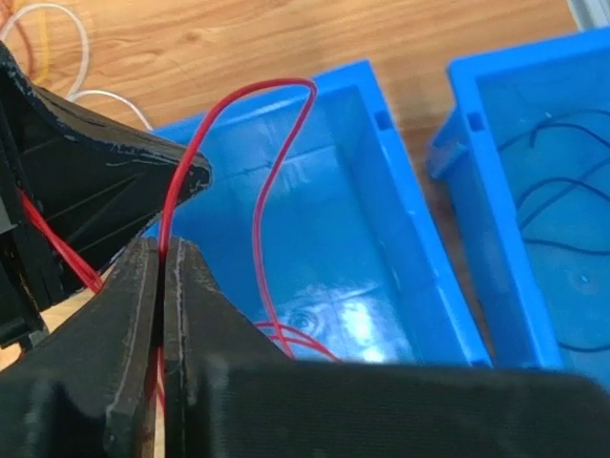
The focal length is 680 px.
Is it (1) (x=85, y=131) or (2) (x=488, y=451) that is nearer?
(2) (x=488, y=451)

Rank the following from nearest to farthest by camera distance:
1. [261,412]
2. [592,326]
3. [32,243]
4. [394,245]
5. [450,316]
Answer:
1. [261,412]
2. [32,243]
3. [450,316]
4. [394,245]
5. [592,326]

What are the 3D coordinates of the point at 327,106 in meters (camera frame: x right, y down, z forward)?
(0.011, -0.071, 0.401)

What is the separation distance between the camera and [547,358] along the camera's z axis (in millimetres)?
359

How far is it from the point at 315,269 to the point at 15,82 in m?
0.32

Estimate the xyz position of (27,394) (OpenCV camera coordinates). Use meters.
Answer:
(-0.015, 0.009, 0.034)

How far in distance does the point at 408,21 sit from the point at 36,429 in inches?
19.87

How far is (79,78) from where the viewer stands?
19.26 inches

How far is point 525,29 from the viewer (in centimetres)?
50.7

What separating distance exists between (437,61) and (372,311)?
0.600ft

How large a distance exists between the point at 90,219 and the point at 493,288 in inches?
10.94

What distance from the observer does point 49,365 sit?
0.08 metres

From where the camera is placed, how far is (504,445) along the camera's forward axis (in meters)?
0.04

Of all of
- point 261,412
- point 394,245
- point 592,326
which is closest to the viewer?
point 261,412

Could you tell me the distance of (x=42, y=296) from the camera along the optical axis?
8.42 inches

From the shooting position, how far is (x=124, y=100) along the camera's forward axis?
1.603ft

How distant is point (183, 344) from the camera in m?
0.09

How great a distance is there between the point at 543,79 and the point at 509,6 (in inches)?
4.71

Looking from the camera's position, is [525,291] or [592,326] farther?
[592,326]

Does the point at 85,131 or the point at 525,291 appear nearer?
the point at 85,131

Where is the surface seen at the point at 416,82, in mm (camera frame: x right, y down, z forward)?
(76, -104, 498)

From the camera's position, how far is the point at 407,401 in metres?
0.04

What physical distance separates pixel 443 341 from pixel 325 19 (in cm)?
24.9
